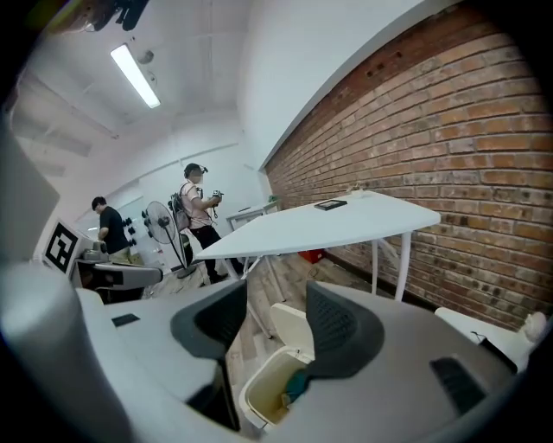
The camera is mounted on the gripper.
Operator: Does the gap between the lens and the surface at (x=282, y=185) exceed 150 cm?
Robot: Yep
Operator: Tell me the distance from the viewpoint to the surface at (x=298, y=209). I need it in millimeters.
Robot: Roughly 769 mm
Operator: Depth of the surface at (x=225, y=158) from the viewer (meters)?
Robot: Roughly 2.395 m
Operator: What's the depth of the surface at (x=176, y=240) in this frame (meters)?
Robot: Roughly 2.239 m
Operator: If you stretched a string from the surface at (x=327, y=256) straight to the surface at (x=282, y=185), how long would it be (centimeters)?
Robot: Roughly 121.7 cm
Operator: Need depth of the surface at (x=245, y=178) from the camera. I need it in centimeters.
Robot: Roughly 255.8 cm
